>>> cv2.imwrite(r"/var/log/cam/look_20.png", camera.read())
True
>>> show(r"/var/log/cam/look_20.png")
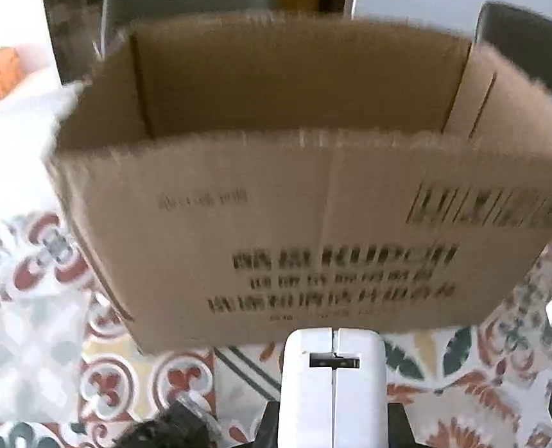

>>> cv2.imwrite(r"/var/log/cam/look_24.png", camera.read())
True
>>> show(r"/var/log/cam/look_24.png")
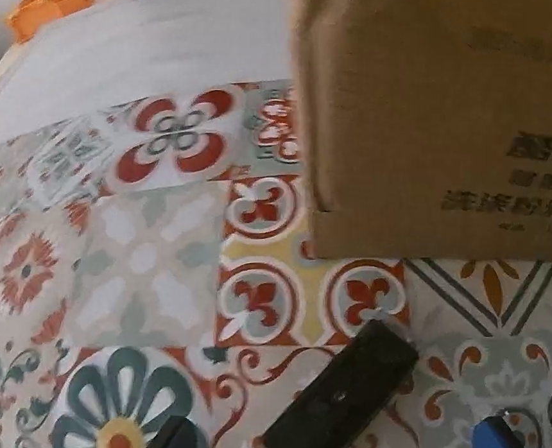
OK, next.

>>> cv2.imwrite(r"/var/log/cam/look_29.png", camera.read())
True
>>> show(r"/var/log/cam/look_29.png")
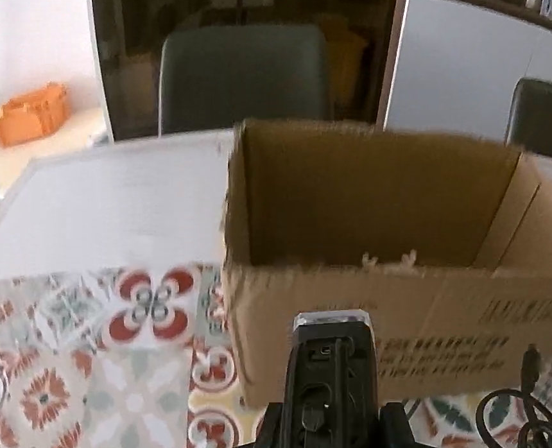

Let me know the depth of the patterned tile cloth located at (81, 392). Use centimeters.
28.3

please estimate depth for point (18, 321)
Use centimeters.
34.4

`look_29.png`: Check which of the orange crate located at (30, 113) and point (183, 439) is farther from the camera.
orange crate located at (30, 113)

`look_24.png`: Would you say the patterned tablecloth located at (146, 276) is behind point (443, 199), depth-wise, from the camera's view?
yes

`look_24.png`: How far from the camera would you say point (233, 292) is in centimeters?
19.0

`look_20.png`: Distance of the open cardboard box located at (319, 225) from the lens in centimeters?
15.8

